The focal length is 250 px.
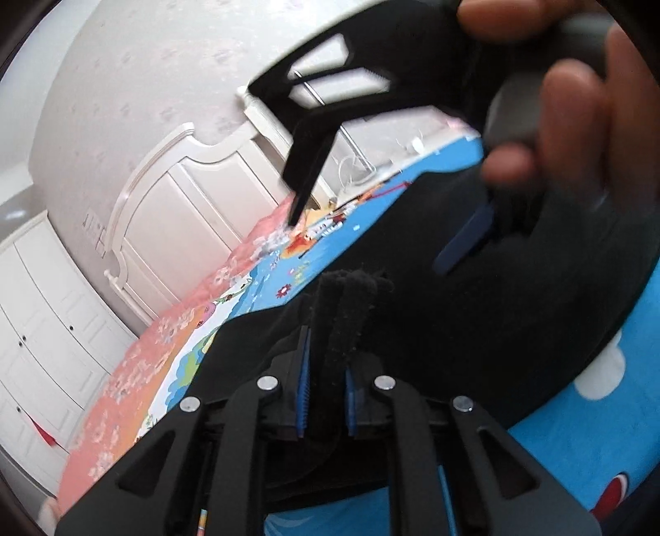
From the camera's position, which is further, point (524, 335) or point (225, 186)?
point (225, 186)

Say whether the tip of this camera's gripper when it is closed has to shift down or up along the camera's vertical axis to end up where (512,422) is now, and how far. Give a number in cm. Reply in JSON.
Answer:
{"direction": "down", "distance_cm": 4.0}

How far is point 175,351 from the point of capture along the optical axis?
1.901 feet

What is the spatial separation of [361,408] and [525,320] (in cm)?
11.6

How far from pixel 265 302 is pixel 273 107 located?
36.7cm

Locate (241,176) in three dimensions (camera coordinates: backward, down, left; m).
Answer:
(-0.926, -0.385, 0.352)

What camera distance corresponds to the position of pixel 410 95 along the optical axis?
3.35 inches

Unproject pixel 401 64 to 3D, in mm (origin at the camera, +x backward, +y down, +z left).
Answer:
(-75, -85, -30)

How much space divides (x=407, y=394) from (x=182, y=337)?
76.9 centimetres

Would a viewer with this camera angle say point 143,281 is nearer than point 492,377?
No

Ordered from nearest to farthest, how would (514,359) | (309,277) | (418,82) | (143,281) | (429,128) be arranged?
(418,82) < (514,359) < (309,277) < (429,128) < (143,281)

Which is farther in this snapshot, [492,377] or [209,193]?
[209,193]

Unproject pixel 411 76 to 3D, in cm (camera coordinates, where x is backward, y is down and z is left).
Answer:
(-7.9, -8.2, -3.5)

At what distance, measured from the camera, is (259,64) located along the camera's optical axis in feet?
2.357

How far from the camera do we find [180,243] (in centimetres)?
111.0

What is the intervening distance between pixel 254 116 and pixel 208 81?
32.5 cm

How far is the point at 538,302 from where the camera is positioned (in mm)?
116

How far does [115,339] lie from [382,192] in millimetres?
2184

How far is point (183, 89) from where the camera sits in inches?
30.11

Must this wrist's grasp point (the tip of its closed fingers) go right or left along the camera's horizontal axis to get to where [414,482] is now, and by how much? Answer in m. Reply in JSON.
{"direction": "right", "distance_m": 0.019}

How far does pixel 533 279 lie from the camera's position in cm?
12.9

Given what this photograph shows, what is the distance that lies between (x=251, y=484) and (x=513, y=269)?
0.615 feet

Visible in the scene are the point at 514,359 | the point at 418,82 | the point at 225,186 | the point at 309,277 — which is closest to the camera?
the point at 418,82

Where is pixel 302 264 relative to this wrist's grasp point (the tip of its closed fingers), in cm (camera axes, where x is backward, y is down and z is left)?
(-31.8, -4.9, 4.7)

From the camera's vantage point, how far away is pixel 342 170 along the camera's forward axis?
0.925m

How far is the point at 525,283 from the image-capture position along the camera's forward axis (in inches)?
5.15

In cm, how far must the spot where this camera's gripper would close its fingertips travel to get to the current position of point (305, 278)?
25.8
